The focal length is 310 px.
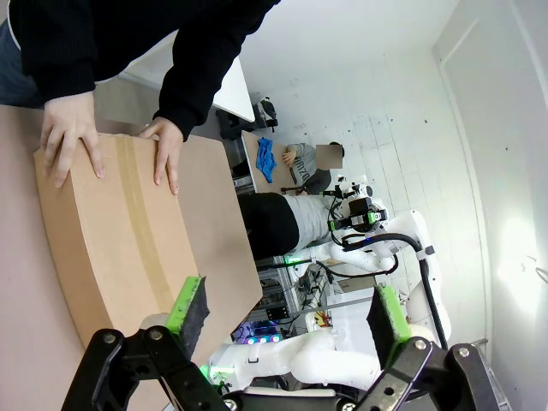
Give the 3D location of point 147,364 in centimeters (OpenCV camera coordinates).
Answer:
(-4.4, 5.3, 9.2)

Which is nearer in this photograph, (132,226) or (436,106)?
(132,226)

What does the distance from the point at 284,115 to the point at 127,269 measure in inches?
120.20

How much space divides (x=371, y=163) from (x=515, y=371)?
110.64 inches

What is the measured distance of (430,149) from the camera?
2.96 metres

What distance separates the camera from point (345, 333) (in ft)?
6.58

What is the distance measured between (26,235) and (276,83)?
10.440 ft

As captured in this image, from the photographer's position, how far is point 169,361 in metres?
0.09

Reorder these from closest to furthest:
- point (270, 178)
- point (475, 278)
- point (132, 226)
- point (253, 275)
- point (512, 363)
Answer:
point (132, 226)
point (253, 275)
point (270, 178)
point (512, 363)
point (475, 278)

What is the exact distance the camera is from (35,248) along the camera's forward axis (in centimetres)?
36.5

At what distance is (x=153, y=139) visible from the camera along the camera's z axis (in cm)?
55.9

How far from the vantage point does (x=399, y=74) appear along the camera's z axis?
2.94m

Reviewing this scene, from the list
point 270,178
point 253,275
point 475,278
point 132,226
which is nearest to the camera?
point 132,226

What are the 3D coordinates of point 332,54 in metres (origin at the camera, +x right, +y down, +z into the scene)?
(0.576, -1.544, 2.794)

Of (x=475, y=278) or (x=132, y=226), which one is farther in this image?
(x=475, y=278)

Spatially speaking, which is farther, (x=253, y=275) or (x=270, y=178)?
(x=270, y=178)

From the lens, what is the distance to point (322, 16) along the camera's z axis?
2175 mm

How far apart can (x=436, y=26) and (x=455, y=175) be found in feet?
5.13

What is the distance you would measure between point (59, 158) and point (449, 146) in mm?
3409

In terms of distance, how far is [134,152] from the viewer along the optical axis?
1.627ft

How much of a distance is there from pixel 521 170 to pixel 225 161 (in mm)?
2360

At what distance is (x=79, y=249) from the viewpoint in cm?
36.1

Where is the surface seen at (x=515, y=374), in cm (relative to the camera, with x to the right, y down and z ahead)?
(253.7, 173.2, 221.4)
